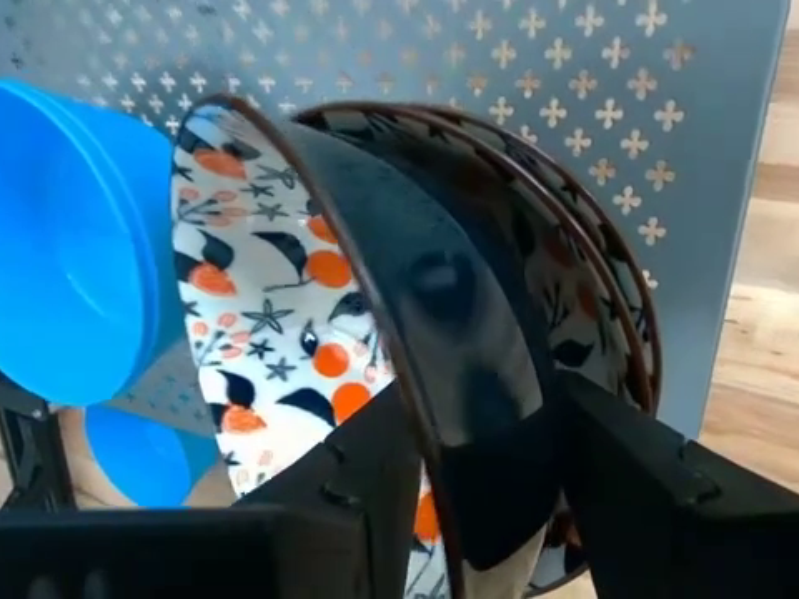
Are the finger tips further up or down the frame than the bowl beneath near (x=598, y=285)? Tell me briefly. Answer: The finger tips are further down in the frame.
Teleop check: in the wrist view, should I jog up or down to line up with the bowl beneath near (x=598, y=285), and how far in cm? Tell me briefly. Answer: Offset is 2.0 cm up.
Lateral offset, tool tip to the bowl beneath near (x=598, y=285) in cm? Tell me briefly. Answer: I'd say 2.1 cm to the right.
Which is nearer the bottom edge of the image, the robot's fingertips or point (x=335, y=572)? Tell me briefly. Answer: Point (x=335, y=572) is nearer the bottom of the image than the robot's fingertips.
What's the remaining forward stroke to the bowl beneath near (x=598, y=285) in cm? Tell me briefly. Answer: The bowl beneath near (x=598, y=285): 0.8 cm.
